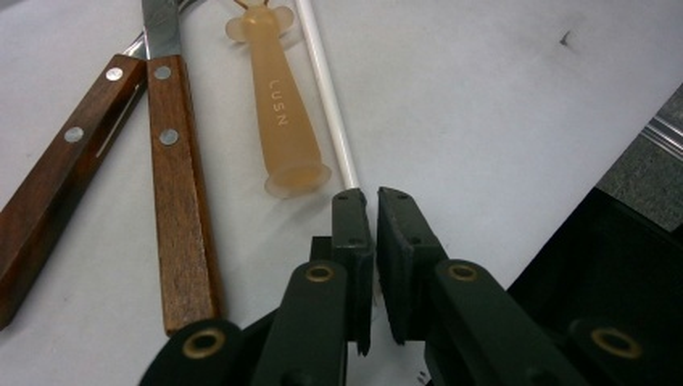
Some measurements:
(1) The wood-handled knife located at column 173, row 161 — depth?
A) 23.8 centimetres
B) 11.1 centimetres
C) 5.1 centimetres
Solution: B)
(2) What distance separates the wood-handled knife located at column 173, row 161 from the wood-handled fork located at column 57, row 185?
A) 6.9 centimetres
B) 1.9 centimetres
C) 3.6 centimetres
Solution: C)
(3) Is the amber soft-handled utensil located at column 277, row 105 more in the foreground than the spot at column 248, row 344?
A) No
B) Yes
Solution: A)
